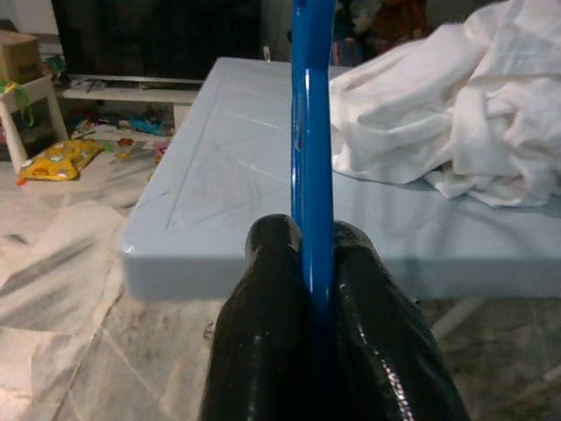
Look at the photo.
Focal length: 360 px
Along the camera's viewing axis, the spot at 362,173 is 0.304 m out.
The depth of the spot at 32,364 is 0.868 m.
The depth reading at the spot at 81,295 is 1.056 m.
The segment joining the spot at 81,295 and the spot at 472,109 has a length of 1.130 m.
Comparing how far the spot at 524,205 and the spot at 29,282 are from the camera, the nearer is the spot at 524,205.
